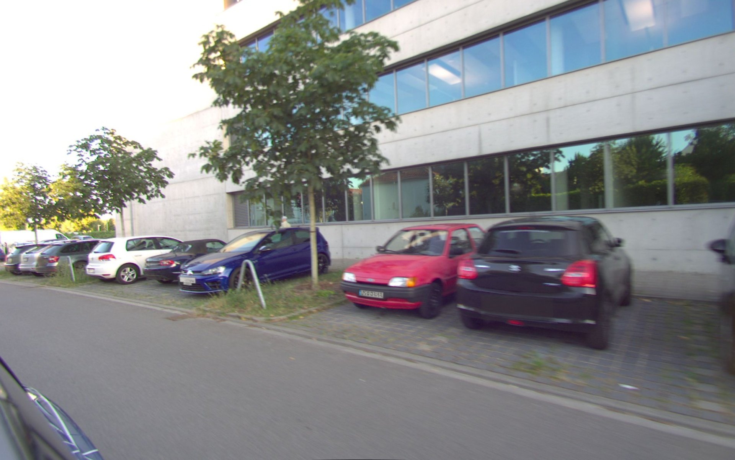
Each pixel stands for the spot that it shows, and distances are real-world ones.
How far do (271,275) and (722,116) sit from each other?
411 inches

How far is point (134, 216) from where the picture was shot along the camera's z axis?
2461 centimetres

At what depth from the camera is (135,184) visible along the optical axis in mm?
13490

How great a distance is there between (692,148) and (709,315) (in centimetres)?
4417

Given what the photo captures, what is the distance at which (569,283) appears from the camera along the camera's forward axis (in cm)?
408

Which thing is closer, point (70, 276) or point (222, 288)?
point (222, 288)

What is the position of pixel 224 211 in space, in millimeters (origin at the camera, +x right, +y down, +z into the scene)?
(-6956, -834, 19383)

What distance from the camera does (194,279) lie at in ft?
27.7

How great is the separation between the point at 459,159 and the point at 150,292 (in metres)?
9.70

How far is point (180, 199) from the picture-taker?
70.9ft

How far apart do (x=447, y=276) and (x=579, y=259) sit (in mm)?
2269

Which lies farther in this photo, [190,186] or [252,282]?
[190,186]

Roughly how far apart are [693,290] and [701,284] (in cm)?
84

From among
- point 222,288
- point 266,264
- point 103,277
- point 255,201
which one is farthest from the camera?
point 103,277

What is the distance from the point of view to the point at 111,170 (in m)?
13.1

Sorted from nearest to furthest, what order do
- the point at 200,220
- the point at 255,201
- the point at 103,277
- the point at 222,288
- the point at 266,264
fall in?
1. the point at 255,201
2. the point at 222,288
3. the point at 266,264
4. the point at 103,277
5. the point at 200,220

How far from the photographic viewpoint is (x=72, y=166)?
46.9 feet

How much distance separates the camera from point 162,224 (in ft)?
75.0

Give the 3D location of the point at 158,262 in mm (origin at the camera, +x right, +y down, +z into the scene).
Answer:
(-5552, 908, 10435)

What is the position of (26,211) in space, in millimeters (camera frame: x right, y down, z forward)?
(-16422, -815, 18738)

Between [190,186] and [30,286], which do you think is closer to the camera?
[30,286]

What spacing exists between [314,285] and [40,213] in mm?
18948

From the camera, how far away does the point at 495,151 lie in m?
11.0
